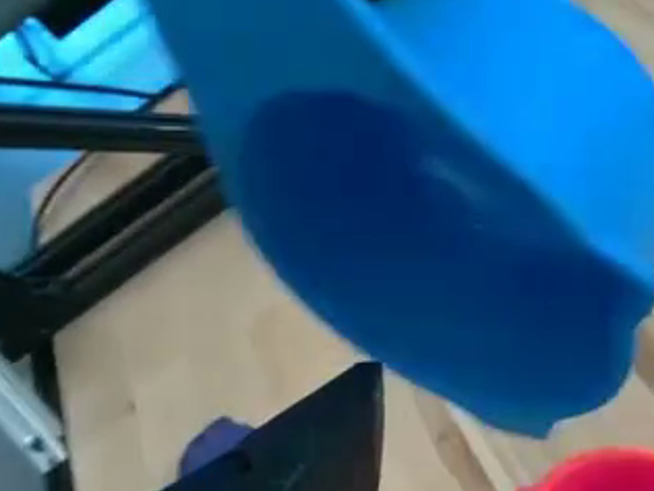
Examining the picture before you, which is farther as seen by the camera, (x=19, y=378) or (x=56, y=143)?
(x=19, y=378)

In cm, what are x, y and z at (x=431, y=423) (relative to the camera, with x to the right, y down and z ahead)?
(5.5, 9.2, 34.2)

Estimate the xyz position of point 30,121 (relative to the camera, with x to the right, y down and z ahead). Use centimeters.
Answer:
(-16.8, -7.1, 43.4)

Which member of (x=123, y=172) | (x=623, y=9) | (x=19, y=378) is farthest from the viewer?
(x=123, y=172)

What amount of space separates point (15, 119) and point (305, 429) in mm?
401

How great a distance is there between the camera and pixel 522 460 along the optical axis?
1.005 ft

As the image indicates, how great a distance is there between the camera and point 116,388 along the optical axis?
478 mm

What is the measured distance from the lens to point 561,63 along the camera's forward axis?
3.95 inches

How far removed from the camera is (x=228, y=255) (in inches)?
19.36

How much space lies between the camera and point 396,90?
0.083 meters

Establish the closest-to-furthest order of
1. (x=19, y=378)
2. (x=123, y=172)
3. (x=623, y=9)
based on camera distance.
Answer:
(x=623, y=9) < (x=19, y=378) < (x=123, y=172)

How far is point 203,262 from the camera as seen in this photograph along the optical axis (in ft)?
1.647

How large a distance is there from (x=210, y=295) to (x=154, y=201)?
10.4 cm

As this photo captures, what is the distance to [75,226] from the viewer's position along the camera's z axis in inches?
22.17

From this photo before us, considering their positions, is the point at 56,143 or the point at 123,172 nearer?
the point at 56,143

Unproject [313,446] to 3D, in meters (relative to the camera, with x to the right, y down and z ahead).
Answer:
(-0.001, 0.022, 0.075)

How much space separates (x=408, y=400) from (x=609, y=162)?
10.99 inches

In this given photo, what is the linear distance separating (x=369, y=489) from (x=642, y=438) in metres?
0.239

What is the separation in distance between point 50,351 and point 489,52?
1.632 ft

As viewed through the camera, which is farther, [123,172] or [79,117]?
[123,172]

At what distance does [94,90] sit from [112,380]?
0.308 metres

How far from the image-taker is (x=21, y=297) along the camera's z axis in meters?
0.517

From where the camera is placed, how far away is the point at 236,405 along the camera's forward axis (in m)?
0.416
